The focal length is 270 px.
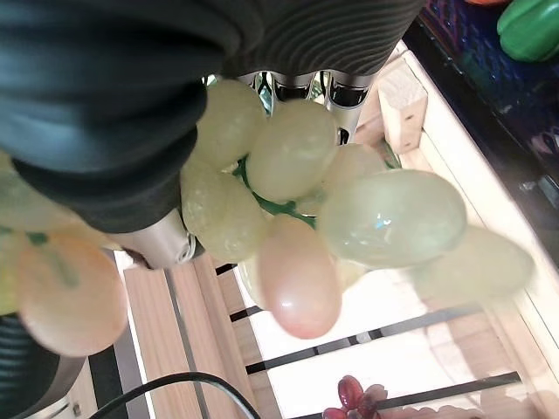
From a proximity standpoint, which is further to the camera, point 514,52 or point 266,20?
point 514,52

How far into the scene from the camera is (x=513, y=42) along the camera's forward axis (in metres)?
0.314

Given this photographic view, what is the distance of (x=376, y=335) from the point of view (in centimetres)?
34.7

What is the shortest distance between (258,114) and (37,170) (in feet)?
0.194

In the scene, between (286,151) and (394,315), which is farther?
(394,315)

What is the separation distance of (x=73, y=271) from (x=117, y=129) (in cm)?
5.1

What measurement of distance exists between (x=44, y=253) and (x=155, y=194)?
0.039 meters

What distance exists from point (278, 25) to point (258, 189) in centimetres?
4.5

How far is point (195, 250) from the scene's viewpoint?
9.2cm

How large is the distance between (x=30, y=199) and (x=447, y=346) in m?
0.389

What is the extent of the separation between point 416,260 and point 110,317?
9.4 centimetres

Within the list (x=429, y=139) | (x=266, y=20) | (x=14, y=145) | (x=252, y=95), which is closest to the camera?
(x=14, y=145)

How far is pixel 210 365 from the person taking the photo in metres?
0.375

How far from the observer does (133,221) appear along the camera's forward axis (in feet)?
0.225

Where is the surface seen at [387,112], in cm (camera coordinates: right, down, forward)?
(11.1, -10.3, 25.2)

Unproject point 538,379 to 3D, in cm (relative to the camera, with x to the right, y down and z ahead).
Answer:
(25.2, 14.4, 24.9)

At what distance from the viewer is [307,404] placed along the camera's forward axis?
379 millimetres

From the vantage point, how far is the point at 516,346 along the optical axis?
0.265m

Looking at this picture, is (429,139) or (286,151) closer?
(286,151)

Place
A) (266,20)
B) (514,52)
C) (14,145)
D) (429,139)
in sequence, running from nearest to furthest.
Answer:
(14,145) → (266,20) → (429,139) → (514,52)

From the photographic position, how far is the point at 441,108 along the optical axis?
0.763ft

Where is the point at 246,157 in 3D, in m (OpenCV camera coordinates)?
(-0.007, -0.022, 0.091)

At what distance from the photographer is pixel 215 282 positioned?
1.448 ft
